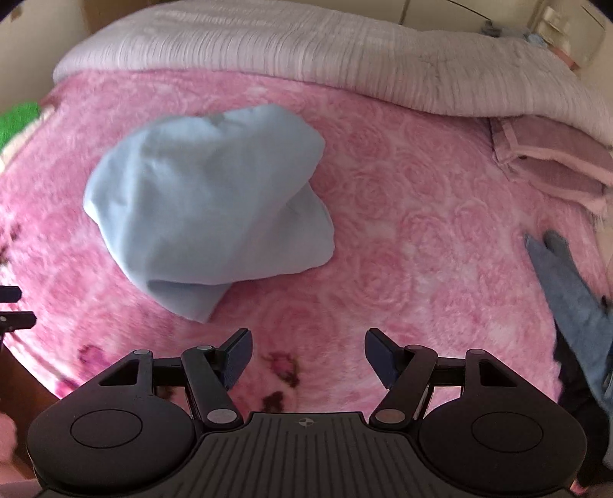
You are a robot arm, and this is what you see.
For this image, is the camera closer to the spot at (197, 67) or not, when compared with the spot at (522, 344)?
No.

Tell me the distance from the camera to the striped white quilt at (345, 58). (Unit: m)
Roughly 0.553 m.

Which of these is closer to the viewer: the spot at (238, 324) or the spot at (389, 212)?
The spot at (238, 324).

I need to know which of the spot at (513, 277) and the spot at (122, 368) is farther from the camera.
The spot at (513, 277).

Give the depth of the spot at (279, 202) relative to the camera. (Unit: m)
Roughly 0.337 m.

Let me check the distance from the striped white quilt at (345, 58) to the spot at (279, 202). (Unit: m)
Roughly 0.492 m.

